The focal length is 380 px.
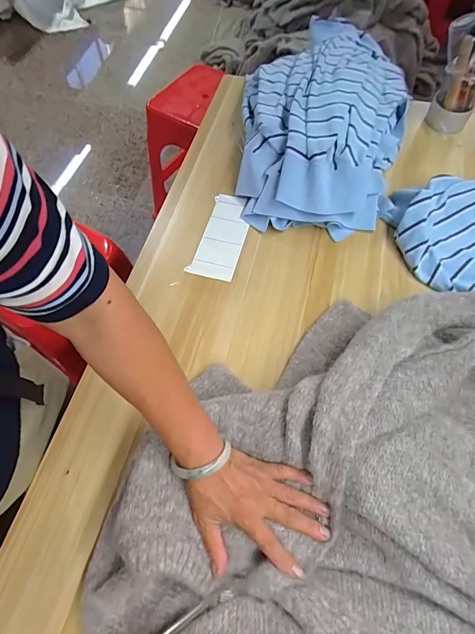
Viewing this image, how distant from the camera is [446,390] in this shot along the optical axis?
464 mm

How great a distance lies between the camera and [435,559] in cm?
37.0

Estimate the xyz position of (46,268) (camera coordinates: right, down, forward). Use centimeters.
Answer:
(-14.0, -3.6, 28.0)

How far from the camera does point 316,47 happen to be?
2.529 ft

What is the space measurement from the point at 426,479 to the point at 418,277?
342 millimetres

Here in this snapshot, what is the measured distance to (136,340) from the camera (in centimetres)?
37.4

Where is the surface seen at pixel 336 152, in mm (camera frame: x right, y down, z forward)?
(168, -280, 649)

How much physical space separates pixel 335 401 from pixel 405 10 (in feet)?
6.68

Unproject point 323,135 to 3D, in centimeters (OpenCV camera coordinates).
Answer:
(14.6, -30.8, 64.7)

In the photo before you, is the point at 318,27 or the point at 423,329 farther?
the point at 318,27

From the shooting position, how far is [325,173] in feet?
2.14

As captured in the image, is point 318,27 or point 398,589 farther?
point 318,27

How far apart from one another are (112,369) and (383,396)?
1.018ft

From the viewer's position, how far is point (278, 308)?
63.8cm

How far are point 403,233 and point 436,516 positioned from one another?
1.422ft

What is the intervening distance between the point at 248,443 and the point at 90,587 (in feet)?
0.77

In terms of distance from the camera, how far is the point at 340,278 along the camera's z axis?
65.1 centimetres

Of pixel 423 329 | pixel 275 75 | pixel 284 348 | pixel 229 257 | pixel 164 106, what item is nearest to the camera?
pixel 423 329

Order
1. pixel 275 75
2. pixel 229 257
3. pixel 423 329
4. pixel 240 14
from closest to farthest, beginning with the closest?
pixel 423 329
pixel 229 257
pixel 275 75
pixel 240 14

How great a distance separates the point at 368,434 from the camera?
1.402 feet

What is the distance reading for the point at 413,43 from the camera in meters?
1.70

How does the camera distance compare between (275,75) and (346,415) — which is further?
(275,75)

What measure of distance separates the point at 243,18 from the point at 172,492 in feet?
8.58
